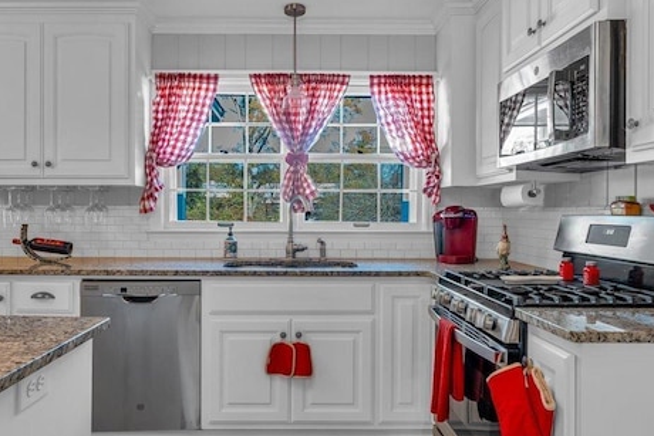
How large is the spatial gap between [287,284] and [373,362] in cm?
58

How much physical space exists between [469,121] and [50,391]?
2.68 m

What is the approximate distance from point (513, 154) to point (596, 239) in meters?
0.48

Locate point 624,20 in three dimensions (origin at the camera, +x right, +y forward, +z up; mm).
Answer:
(911, 1956, 606)

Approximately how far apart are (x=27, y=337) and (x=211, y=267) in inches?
67.5

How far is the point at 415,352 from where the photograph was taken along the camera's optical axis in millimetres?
3097

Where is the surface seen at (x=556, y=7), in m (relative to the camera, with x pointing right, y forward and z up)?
(0.82, 2.27, 0.75)

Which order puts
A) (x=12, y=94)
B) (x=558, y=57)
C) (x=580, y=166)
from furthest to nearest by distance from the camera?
(x=12, y=94)
(x=580, y=166)
(x=558, y=57)

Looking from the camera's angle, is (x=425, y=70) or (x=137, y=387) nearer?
(x=137, y=387)

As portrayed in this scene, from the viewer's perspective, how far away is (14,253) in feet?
12.0

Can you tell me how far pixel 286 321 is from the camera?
3.04 metres

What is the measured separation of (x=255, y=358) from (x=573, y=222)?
1.61m

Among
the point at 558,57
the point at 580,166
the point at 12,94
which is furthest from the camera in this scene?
the point at 12,94

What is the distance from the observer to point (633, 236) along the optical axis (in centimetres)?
231

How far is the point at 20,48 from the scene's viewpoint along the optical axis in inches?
130

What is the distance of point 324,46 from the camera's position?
3.77 m

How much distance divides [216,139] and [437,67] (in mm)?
1418

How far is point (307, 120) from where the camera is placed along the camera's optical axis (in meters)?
3.70

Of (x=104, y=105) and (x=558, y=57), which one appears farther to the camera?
(x=104, y=105)

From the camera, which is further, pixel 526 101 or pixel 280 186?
pixel 280 186

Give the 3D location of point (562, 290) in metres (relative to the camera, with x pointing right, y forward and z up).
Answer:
(0.81, 2.18, -0.25)

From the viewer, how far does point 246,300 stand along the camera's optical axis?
3025mm

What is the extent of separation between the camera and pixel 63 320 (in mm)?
1664
